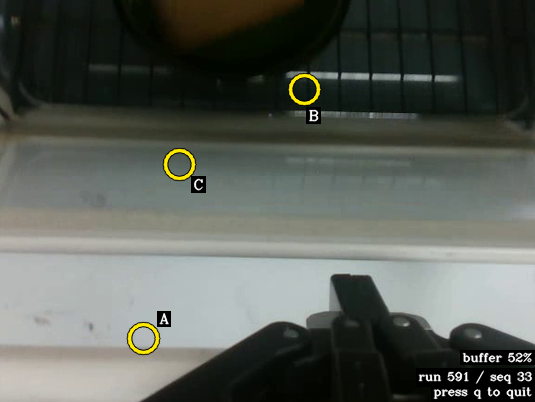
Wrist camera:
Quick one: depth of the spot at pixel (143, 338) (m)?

0.410

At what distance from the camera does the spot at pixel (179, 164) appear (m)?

0.444

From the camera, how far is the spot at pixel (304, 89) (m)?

0.453

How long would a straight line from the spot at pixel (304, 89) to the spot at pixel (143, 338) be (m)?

0.230

